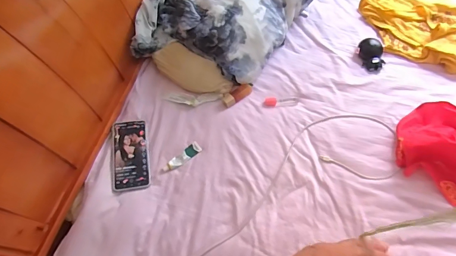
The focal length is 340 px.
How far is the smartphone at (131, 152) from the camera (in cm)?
77.6
